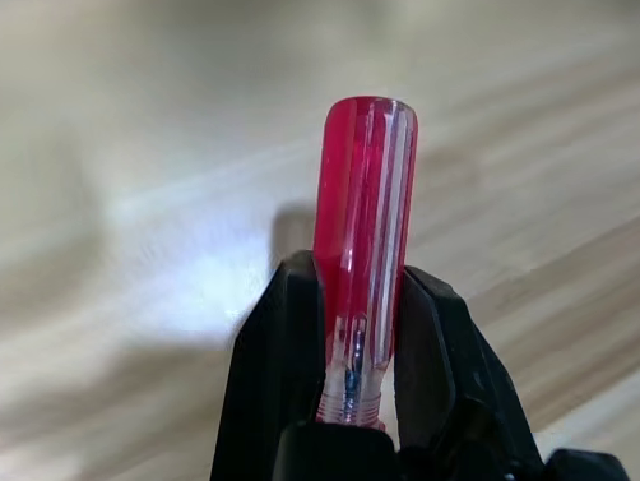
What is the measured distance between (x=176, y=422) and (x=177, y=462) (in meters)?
0.013

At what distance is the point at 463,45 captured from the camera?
22.8 cm

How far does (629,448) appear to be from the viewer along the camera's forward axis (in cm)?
19.3

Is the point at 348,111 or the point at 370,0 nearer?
the point at 348,111

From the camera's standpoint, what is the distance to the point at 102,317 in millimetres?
176

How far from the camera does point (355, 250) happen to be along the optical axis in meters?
0.119

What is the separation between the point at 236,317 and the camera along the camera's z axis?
0.599ft

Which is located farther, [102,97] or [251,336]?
[102,97]

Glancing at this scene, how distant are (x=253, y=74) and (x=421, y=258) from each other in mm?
102

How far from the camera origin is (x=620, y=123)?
0.759ft

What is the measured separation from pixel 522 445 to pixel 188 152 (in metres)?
0.161

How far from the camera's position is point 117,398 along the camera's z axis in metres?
0.170

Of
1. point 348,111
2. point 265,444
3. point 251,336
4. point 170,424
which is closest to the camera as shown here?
point 265,444

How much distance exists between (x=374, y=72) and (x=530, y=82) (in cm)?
7.4

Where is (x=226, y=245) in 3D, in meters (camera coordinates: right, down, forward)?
(-0.036, 0.002, 0.189)

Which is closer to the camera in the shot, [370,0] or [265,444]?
[265,444]

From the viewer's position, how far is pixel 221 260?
0.188m

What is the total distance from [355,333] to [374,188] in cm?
3.4

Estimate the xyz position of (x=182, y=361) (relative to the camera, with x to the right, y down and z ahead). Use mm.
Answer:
(-48, 43, 176)

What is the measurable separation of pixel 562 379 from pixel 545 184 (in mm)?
82

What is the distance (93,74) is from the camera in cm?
19.9

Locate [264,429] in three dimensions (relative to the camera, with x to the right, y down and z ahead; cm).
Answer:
(-0.8, 2.8, 7.5)

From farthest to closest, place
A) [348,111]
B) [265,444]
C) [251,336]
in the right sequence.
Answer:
[348,111]
[251,336]
[265,444]
